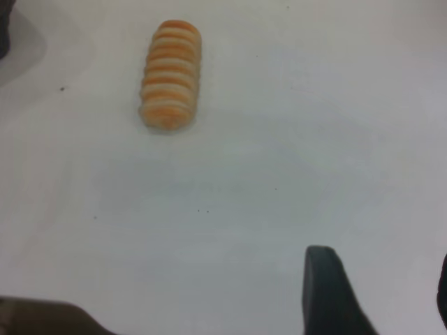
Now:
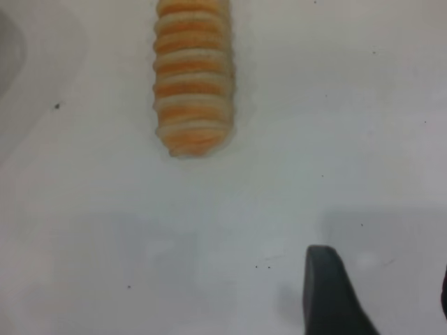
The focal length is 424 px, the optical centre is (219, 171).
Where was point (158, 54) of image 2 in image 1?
[149, 62]
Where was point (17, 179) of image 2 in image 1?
[17, 133]
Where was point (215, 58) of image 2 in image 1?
[190, 67]
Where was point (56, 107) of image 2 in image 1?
[62, 89]
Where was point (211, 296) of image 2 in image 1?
[161, 229]
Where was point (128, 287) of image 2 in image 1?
[95, 218]
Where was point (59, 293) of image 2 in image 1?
[33, 218]
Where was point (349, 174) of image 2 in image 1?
[271, 158]
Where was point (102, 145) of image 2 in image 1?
[92, 118]
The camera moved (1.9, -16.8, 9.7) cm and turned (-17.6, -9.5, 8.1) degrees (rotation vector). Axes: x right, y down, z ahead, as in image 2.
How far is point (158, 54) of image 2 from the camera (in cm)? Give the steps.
Match in image 1: (149, 62)
Lens distortion: small
With the camera's turn undone = (149, 62) rotated by (17.6, 9.5, -8.1) degrees = (189, -82)
Disparity in y = -82 − 54 = -136 px
Pixels from centre = -82 − 171 = -253 px
Depth = (focal length × move down − pixels from centre × move ahead) / disparity = (424 × (-16.8) − (-253) × 9.7) / (-136) = (-7123.2 − (-2454.1)) / (-136) = -4669.1 / (-136) = 34.3 cm
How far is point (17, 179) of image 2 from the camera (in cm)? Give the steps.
Match in image 1: (17, 133)
Lens distortion: small
With the camera's turn undone = (17, 133) rotated by (17.6, 9.5, -8.1) degrees = (75, 26)
Disparity in y = 26 − 179 = -153 px
Pixels from centre = 26 − 171 = -145 px
Depth = (focal length × move down − pixels from centre × move ahead) / disparity = (424 × (-16.8) − (-145) × 9.7) / (-153) = (-7123.2 − (-1406.5)) / (-153) = -5716.7 / (-153) = 37.4 cm
